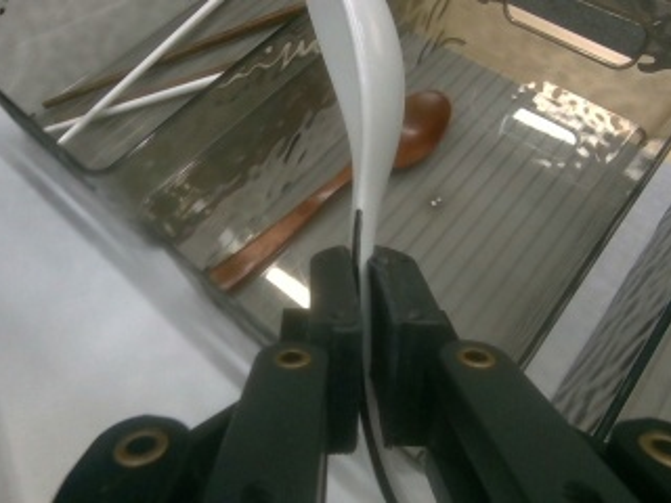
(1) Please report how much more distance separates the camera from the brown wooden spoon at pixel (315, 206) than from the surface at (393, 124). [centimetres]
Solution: ~17.7 centimetres
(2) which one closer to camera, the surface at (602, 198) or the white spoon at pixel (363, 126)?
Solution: the white spoon at pixel (363, 126)
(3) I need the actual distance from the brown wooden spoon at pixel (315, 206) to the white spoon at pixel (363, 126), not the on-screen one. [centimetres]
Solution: ~17.9 centimetres
